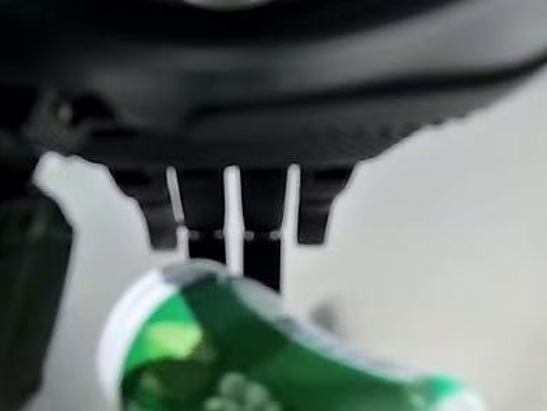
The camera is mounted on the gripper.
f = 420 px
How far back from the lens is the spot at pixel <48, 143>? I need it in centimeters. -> I'd say 6.5 centimetres.
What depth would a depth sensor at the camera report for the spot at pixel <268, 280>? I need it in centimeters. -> 13.6 centimetres.
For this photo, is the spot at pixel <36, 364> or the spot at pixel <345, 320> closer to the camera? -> The nearer one is the spot at pixel <36, 364>.
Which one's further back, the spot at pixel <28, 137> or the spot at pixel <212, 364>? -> The spot at pixel <212, 364> is the farther one.
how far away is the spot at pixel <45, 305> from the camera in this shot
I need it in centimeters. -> Estimated at 7.4 centimetres.
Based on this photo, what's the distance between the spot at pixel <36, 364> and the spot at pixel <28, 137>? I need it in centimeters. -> That's roughly 4.4 centimetres.
